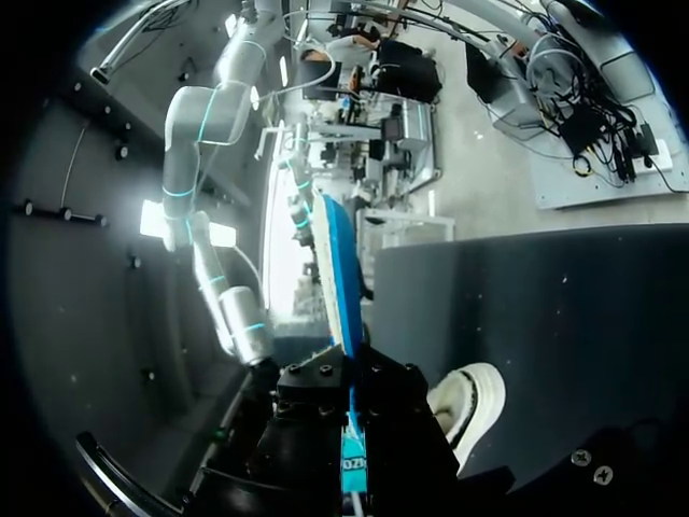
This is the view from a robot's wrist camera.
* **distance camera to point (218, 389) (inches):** 125.2
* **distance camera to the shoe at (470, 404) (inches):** 7.1
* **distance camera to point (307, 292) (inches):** 209.4
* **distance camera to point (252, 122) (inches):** 162.8
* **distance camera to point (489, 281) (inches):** 9.4
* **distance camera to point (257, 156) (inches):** 70.1
